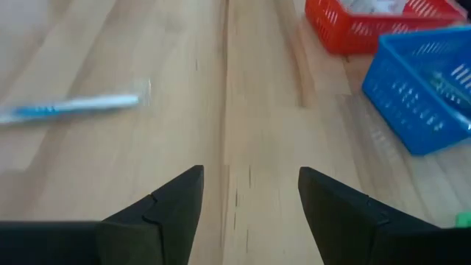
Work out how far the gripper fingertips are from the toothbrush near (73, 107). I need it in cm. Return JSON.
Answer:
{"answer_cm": 16.4}
